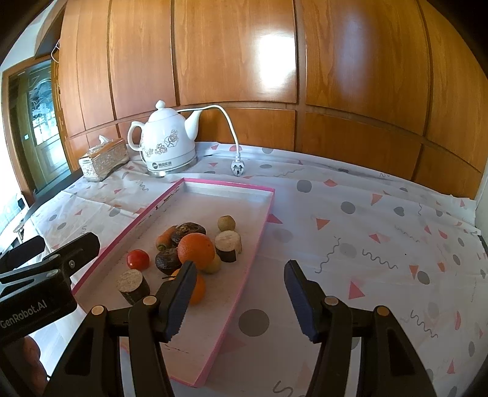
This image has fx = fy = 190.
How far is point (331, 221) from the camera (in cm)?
29.1
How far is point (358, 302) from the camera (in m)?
0.171
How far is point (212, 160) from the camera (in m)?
0.502
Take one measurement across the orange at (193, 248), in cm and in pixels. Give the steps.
True size ≈ 3.8 cm
Edges: (179, 243), (214, 256)
Size in the image = √((214 - 179)² + (256 - 243)²) = 37 px
